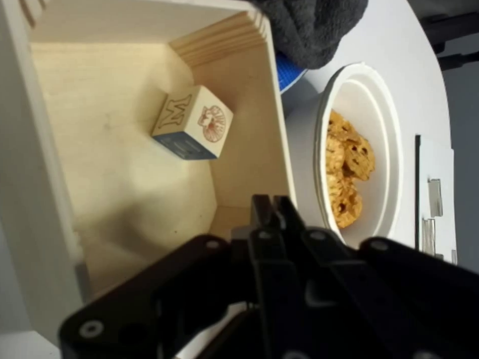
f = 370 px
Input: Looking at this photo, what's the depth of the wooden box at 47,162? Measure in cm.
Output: 11.3 cm
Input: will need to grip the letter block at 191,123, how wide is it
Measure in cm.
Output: 4.1 cm
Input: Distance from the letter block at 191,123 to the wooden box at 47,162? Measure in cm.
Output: 9.3 cm
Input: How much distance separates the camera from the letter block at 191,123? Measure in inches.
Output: 7.6 in
